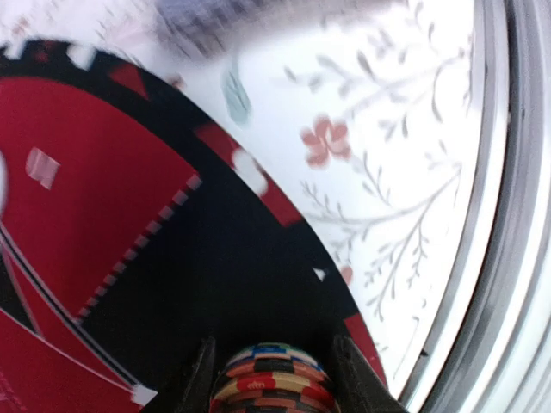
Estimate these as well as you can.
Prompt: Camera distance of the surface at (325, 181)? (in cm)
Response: 10

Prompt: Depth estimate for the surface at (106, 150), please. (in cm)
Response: 10

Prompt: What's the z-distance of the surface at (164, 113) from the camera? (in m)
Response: 0.10

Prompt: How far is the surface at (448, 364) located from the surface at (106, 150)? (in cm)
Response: 18

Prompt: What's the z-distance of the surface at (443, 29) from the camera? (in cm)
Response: 10

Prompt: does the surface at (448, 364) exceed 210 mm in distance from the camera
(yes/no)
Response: no

